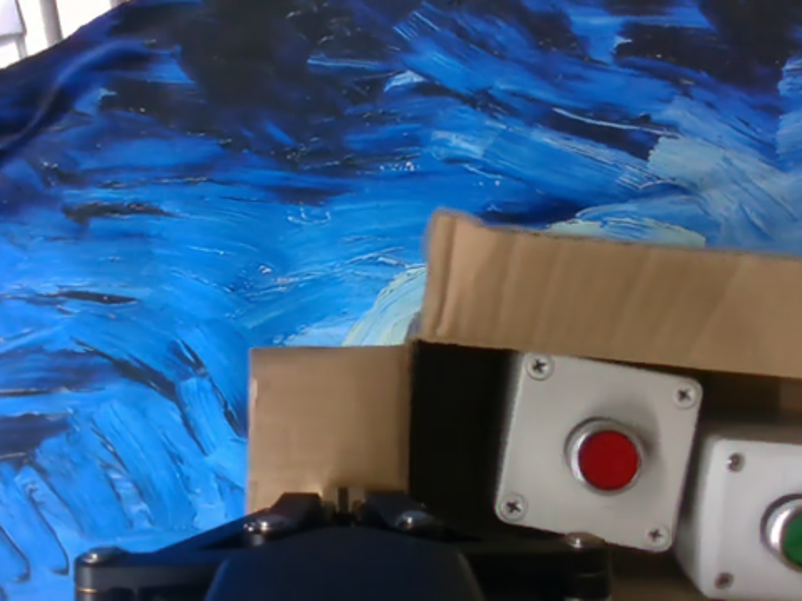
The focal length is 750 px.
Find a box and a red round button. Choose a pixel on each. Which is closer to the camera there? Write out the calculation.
Box: at (761, 323), depth ≈ 23.6 cm
Red round button: at (609, 456), depth ≈ 29.9 cm
Comparison: 23.6 < 29.9
Answer: box
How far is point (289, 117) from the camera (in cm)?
40.5
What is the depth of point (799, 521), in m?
0.30
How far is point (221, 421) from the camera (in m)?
0.41
